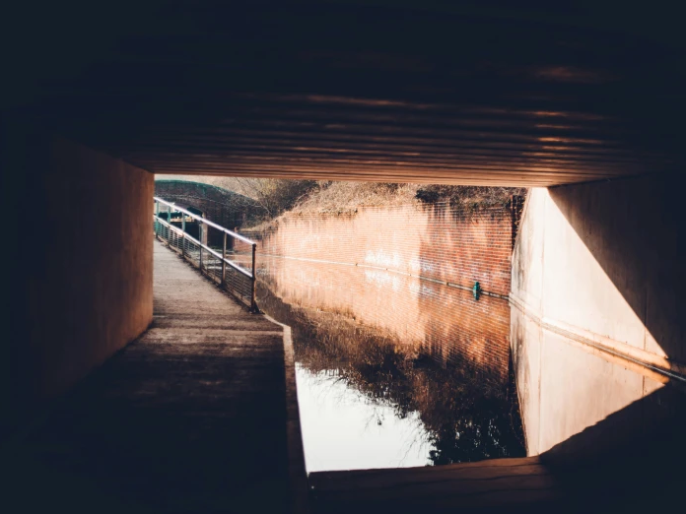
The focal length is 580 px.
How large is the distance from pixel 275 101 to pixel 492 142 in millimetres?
2363

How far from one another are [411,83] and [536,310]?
8.52 metres

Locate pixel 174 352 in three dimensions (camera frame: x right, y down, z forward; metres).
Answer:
(-1.88, 1.06, 6.39)

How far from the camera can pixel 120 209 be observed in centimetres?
660

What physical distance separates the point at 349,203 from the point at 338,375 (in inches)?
734

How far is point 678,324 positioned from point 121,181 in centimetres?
664

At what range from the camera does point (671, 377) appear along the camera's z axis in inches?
263

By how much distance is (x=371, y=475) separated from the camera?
4274mm

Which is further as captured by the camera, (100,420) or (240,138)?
(240,138)

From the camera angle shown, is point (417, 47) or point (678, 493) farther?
point (678, 493)

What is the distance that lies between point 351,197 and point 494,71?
78.3ft

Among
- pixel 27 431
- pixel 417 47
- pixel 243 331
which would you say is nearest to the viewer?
pixel 417 47

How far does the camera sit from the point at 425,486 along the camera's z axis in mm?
3988

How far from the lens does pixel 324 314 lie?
38.6 feet

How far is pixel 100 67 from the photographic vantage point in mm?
2948

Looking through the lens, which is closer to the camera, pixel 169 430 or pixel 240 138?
pixel 169 430

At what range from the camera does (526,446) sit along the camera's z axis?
16.5ft

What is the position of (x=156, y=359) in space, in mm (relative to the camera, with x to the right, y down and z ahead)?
(-1968, 1084, 6024)

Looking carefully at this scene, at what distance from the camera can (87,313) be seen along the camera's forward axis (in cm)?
531

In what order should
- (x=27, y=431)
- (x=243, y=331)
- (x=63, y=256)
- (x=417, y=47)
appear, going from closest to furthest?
(x=417, y=47), (x=27, y=431), (x=63, y=256), (x=243, y=331)

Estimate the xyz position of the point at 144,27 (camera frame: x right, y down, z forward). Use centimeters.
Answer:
(-86, -100, 249)

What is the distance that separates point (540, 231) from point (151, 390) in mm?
8267

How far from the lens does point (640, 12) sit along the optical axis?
2.45 metres
